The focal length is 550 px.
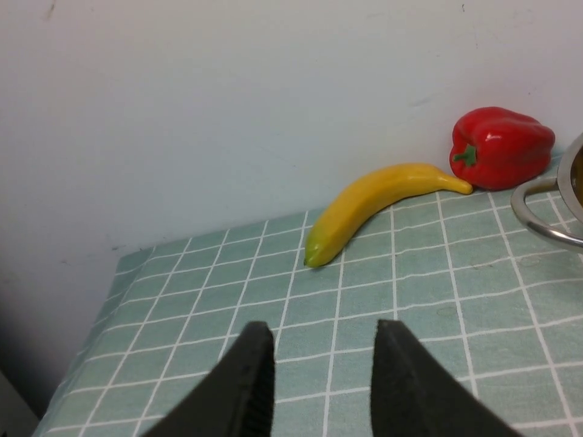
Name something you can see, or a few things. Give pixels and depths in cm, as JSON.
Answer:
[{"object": "pot", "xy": [582, 182], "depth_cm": 39.0}]

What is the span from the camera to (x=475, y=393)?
32.9cm

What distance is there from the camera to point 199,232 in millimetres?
635

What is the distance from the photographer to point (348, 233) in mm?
515

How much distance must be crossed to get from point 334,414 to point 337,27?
1.114 ft

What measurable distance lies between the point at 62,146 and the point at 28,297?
22.8 cm

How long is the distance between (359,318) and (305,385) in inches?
2.80

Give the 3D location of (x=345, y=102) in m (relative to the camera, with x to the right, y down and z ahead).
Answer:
(0.053, -0.115, 0.542)

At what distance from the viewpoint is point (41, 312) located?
716 mm

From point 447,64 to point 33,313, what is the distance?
0.584 m

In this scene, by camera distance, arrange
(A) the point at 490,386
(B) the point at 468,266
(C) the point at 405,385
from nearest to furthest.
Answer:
(C) the point at 405,385
(A) the point at 490,386
(B) the point at 468,266

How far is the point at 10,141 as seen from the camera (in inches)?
23.17

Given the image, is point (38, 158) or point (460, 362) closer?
point (460, 362)

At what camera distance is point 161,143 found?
1.900ft

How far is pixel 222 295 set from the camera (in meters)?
0.512

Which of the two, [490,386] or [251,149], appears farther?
[251,149]

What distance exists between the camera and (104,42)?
1.730ft

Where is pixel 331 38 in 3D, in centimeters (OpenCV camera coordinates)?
(3.8, -16.7, 51.0)
